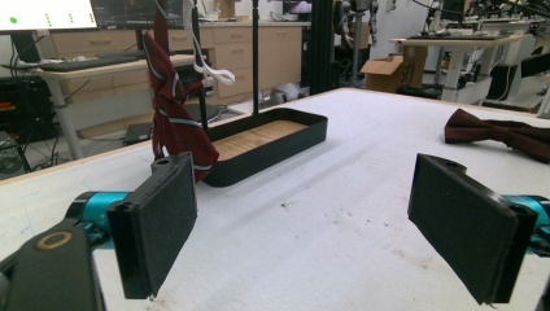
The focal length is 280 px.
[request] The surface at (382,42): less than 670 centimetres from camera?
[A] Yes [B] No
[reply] [A]
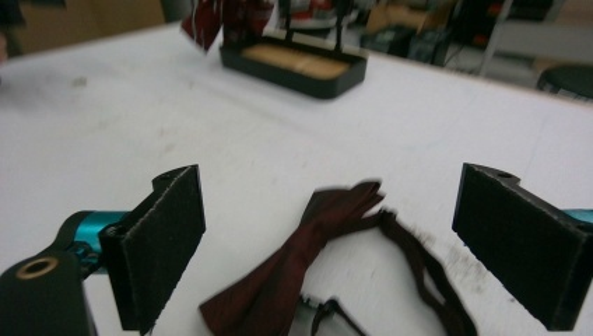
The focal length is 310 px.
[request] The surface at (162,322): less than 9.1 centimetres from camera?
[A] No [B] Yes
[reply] [A]
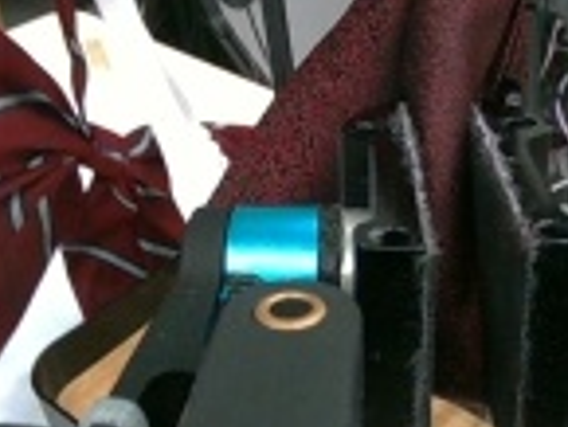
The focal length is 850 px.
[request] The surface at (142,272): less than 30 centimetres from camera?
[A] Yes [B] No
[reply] [B]
